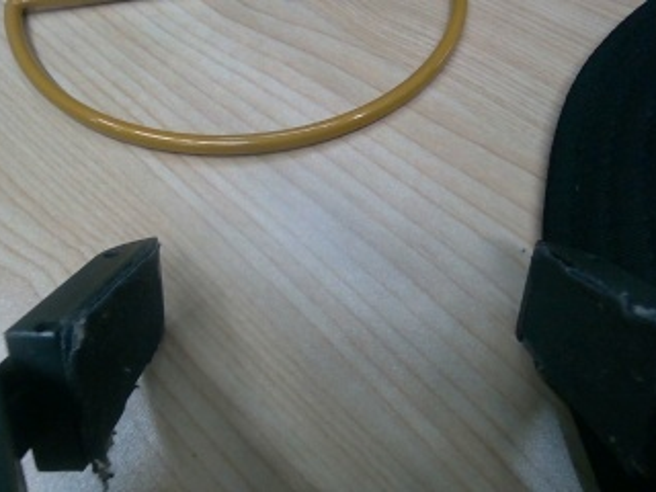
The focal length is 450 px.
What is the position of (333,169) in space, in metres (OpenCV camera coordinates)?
(0.001, -0.021, 0.123)

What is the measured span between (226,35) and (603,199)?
0.121m

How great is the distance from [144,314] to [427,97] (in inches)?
4.09

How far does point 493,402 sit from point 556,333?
0.080 ft

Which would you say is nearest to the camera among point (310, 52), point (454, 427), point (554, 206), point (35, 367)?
point (35, 367)

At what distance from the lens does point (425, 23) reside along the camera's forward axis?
15.4cm

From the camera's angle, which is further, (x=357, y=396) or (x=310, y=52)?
(x=310, y=52)

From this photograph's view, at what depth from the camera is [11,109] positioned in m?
0.126

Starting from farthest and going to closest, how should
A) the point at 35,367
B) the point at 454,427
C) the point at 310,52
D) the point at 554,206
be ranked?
1. the point at 310,52
2. the point at 554,206
3. the point at 454,427
4. the point at 35,367

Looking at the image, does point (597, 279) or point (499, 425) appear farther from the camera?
point (499, 425)

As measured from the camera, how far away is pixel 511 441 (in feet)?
0.305

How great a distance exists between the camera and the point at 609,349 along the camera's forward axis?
69 millimetres

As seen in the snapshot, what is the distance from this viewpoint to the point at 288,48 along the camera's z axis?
145 mm

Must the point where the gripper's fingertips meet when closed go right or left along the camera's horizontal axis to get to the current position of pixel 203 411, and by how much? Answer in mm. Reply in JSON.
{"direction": "left", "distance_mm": 27}

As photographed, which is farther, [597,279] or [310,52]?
[310,52]

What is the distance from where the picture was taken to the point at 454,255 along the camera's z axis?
11.2cm

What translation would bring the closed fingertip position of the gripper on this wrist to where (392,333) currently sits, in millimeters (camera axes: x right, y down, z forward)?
(14, 13, -11)

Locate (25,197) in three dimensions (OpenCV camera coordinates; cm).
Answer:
(-8.0, -1.3, 11.3)

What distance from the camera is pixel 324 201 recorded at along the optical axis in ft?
0.386

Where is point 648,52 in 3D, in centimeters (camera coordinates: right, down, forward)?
(9.2, -5.6, 13.4)

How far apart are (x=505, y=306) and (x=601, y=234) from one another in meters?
0.027

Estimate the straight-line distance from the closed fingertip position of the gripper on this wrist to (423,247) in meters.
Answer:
0.024

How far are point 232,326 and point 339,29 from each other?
0.107 m

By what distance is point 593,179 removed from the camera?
4.49 inches

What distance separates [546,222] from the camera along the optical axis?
4.44 inches

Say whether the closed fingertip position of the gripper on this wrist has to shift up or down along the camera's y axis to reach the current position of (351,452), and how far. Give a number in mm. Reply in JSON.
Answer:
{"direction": "down", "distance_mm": 35}

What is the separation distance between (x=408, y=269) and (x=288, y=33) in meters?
0.092
